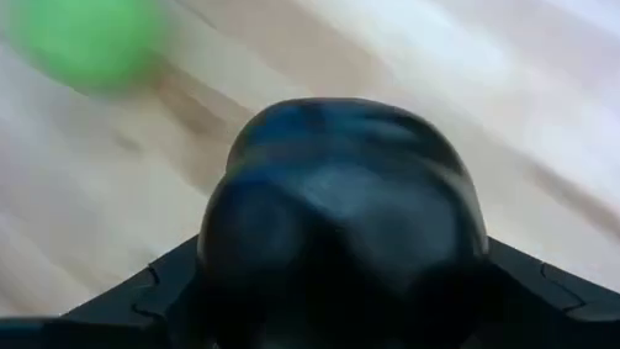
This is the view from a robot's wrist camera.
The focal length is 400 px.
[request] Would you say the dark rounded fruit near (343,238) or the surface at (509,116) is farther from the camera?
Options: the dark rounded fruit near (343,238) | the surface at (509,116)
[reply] the surface at (509,116)
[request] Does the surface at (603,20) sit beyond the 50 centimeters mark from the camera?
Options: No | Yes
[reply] No
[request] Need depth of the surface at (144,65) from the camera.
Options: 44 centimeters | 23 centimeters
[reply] 23 centimeters
